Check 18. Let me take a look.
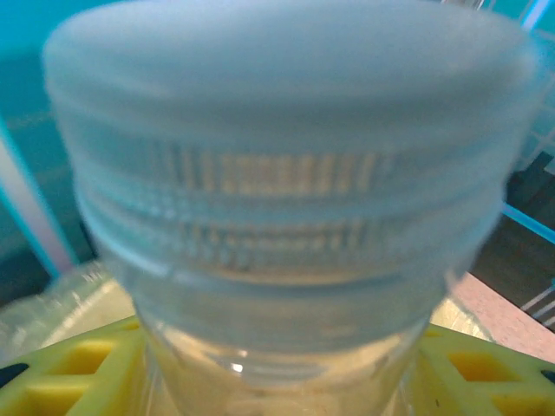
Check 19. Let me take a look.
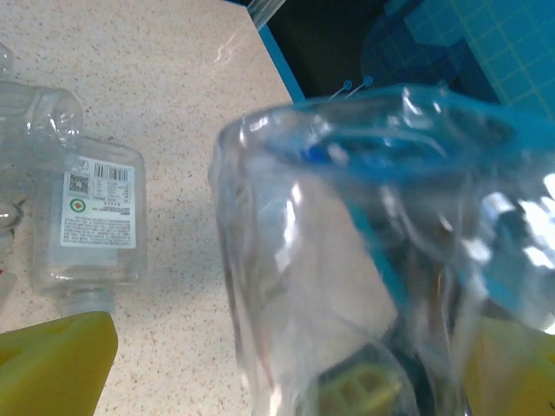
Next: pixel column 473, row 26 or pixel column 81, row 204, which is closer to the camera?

pixel column 81, row 204

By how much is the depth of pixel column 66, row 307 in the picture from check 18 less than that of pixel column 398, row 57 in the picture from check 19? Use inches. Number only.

16.3

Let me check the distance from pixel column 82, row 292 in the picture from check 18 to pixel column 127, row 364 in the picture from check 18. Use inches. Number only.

5.9

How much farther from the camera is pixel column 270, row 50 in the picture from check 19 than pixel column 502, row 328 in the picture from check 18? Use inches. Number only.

6.6

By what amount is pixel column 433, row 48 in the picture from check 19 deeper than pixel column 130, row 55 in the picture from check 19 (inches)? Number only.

4.4

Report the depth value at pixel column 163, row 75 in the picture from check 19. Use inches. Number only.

18.7

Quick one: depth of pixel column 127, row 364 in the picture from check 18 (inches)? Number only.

2.5

